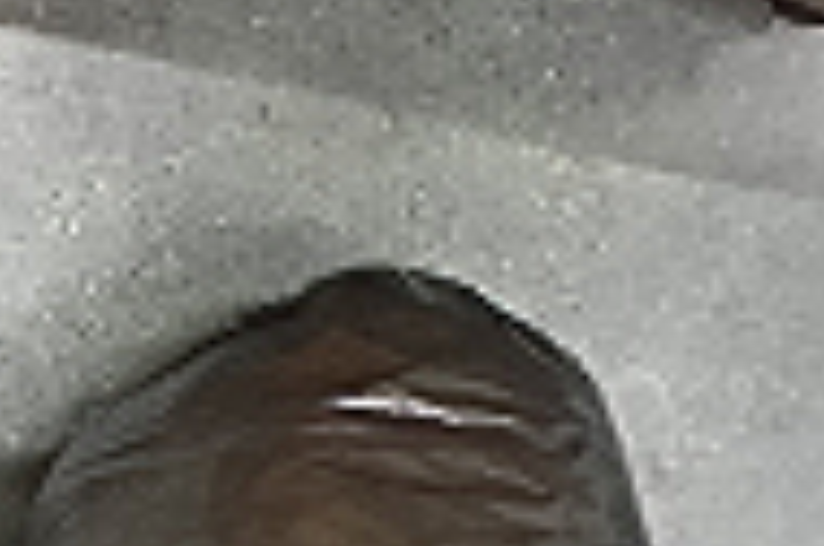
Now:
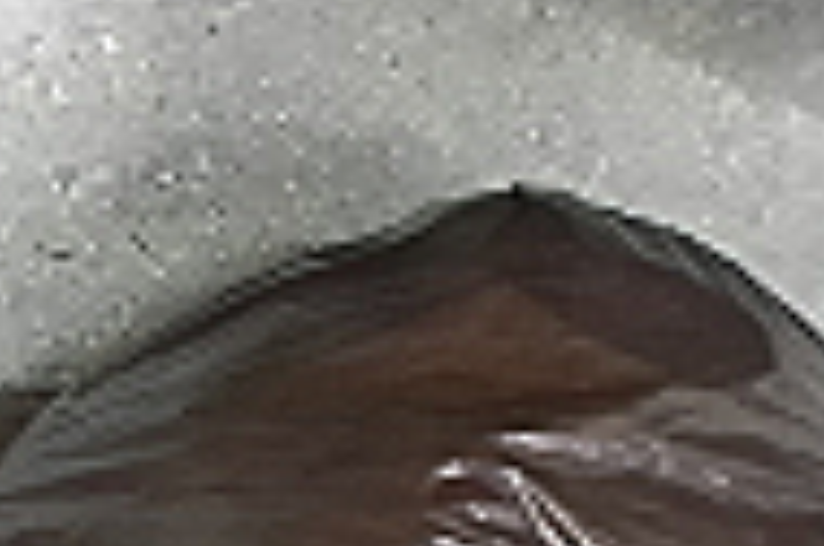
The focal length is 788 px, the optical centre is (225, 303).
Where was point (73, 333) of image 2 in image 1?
[97, 378]
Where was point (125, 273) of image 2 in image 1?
[127, 336]
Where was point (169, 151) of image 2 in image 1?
[149, 253]
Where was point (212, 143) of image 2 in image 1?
[176, 244]
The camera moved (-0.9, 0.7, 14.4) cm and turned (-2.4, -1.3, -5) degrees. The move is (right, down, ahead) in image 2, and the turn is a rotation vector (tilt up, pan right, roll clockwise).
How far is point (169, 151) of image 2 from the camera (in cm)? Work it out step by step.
Match in image 1: (149, 253)
Lens distortion: small
Corrected for the turn = (149, 253) rotated by (2.4, 1.3, 5) degrees = (173, 214)
Disparity in y = 214 - 151 = 63 px
Pixels from centre = 214 - 303 = -89 px
Depth = (focal length * move down - pixels from centre * move ahead) / disparity = (788 * 0.7 - (-89) * 14.4) / 63 = (551.6 - (-1281.6)) / 63 = 1833.2 / 63 = 29.1 cm
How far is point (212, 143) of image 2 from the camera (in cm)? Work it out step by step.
Match in image 1: (176, 244)
Lens distortion: small
Corrected for the turn = (176, 244) rotated by (2.4, 1.3, 5) degrees = (201, 208)
Disparity in y = 208 - 143 = 65 px
Pixels from centre = 208 - 303 = -95 px
Depth = (focal length * move down - pixels from centre * move ahead) / disparity = (788 * 0.7 - (-95) * 14.4) / 65 = (551.6 - (-1368)) / 65 = 1919.6 / 65 = 29.5 cm
